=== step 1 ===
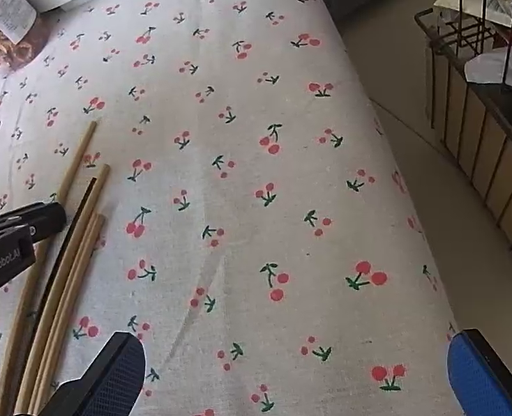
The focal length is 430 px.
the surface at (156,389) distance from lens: 0.190 meters
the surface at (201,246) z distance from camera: 0.213 meters
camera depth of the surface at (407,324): 0.169 meters
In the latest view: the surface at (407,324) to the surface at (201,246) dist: 0.106 meters
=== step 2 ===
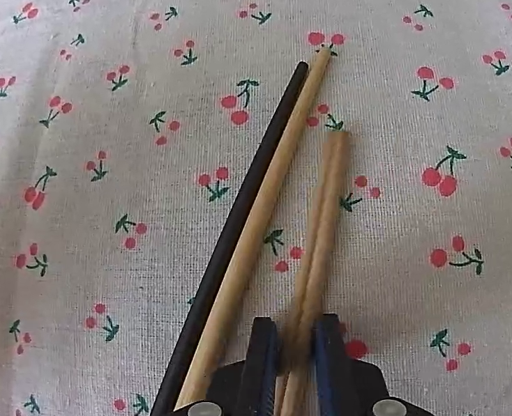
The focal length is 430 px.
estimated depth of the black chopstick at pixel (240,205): 0.139 meters
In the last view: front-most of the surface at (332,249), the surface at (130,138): the surface at (332,249)
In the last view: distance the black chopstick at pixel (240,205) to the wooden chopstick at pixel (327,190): 0.028 meters
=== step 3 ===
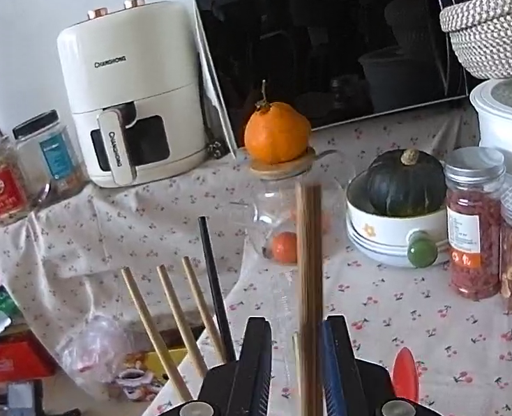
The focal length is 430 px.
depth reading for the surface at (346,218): 0.572 meters
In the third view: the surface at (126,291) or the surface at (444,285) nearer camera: the surface at (444,285)
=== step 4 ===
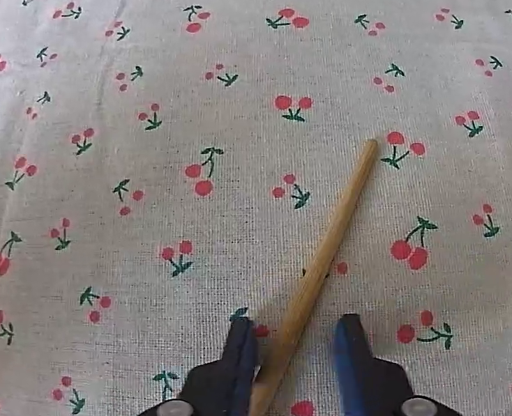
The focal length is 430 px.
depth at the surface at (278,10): 0.173 meters
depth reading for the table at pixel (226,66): 0.165 meters
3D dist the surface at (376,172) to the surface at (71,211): 0.110 meters
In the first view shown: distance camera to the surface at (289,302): 0.186 meters
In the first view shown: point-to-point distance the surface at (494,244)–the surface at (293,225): 0.371 meters
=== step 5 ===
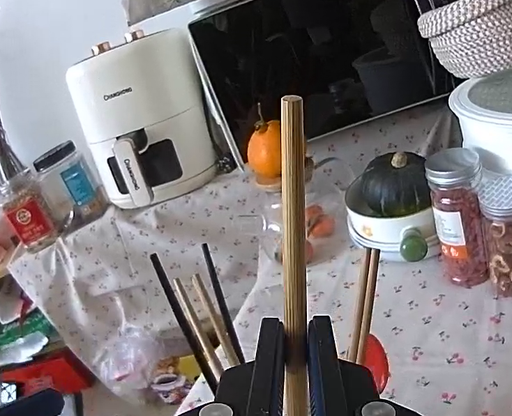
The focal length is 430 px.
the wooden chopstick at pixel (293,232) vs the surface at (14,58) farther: the surface at (14,58)
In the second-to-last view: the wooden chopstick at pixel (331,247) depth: 0.132 meters
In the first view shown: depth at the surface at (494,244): 0.456 meters
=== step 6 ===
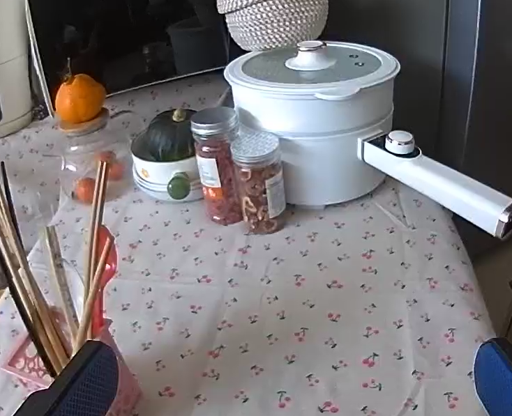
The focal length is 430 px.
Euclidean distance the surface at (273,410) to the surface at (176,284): 0.202 meters
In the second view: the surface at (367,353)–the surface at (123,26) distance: 0.162 meters
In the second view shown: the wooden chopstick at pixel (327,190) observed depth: 0.133 meters
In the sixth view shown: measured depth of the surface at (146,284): 0.498 meters
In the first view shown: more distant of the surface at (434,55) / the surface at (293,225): the surface at (434,55)
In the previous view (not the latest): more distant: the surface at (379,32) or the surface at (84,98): the surface at (84,98)
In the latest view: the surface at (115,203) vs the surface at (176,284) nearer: the surface at (176,284)
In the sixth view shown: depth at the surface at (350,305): 0.440 meters
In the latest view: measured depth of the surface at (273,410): 0.348 meters
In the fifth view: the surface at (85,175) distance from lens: 0.783 meters
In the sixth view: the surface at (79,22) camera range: 0.632 meters
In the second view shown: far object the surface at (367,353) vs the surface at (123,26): the surface at (123,26)
